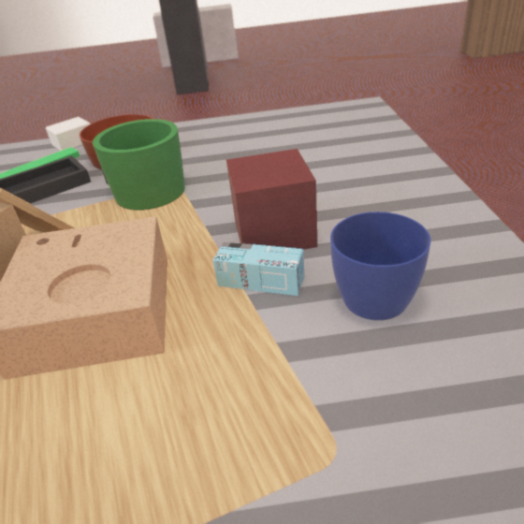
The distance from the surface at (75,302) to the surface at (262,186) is 126 mm.
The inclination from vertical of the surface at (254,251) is 90 deg.
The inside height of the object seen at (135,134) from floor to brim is 47 mm.
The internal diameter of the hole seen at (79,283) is 33 mm.
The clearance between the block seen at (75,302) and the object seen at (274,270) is 32 mm.
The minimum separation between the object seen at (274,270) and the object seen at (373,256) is 20 mm.
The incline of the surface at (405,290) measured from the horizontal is 81 deg.
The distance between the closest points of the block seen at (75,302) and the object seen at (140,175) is 70 mm.
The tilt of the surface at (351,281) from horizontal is 84 deg.
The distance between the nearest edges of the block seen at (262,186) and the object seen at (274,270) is 11 mm.
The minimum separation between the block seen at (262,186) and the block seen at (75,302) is 51 mm.
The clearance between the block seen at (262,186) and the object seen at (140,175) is 61 mm.
